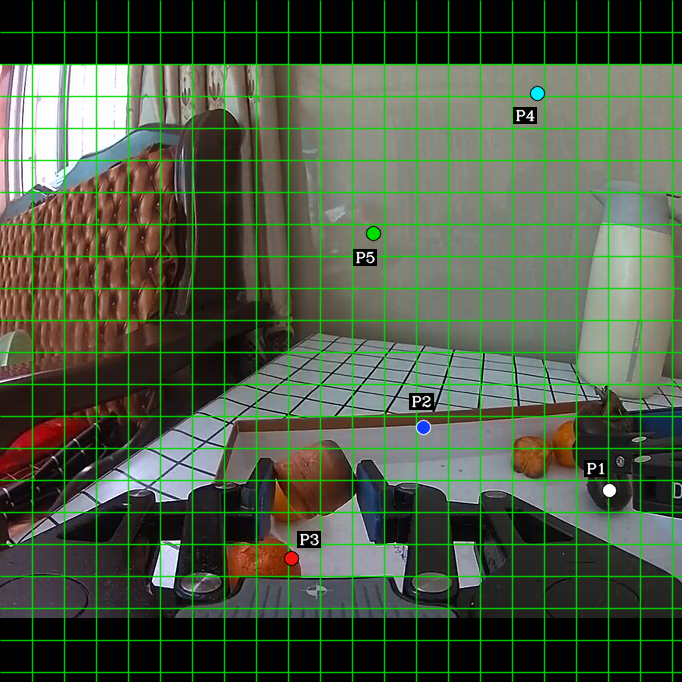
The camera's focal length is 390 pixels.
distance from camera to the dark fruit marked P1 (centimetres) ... 23
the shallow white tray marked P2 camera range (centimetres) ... 30
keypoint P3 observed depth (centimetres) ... 18
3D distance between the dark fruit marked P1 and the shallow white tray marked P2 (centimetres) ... 16
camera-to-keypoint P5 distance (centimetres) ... 64
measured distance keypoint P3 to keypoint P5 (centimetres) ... 54
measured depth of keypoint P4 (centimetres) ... 47
